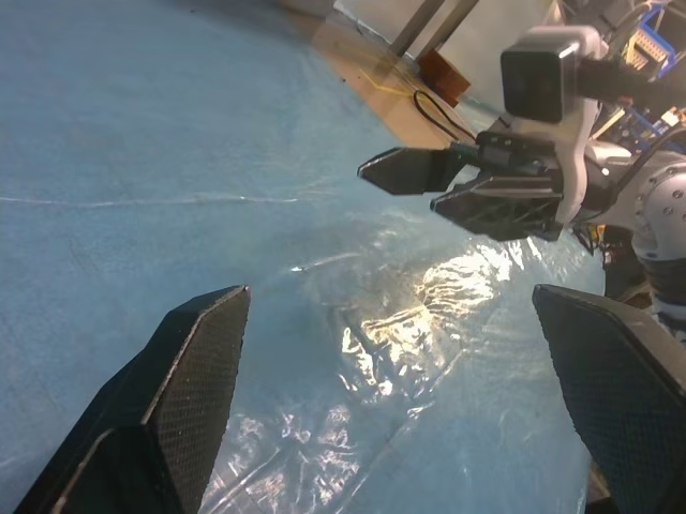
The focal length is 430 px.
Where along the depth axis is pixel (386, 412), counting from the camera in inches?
9.0
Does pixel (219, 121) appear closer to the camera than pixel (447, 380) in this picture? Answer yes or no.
No.
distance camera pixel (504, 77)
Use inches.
9.5
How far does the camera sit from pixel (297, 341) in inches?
8.9
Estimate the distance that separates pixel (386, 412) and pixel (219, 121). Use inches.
9.9
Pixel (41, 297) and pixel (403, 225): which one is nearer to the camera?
pixel (41, 297)
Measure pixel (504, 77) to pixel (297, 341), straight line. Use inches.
7.5
